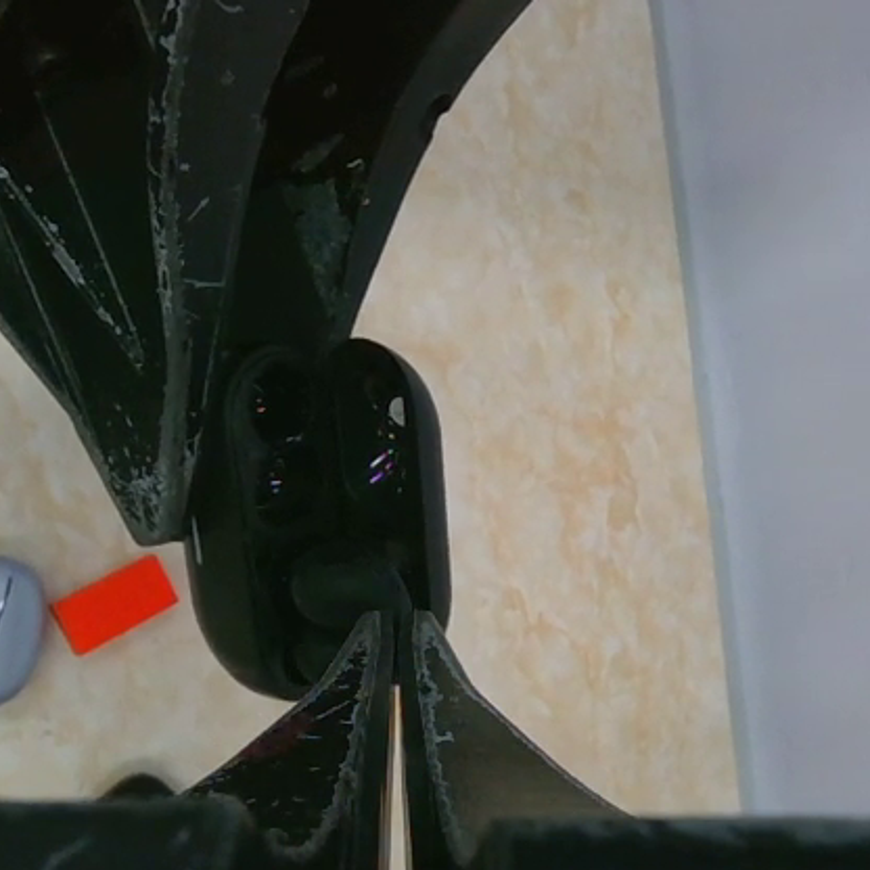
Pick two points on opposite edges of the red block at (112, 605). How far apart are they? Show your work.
Actual span ≈ 5.0 cm
Edges: (63, 631), (167, 577)
Span in pixels = sqrt((167 - 63)^2 + (631 - 577)^2) = 117 px
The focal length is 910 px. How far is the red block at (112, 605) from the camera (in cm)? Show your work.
Distance = focal length * actual span / span in pixels = 910 * 5.0 / 117 = 38.9 cm
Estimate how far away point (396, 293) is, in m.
0.508
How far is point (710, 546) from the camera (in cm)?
62.9
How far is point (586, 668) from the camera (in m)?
0.560
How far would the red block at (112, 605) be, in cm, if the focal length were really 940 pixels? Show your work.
Distance = focal length * actual span / span in pixels = 940 * 5.0 / 117 = 40.2 cm
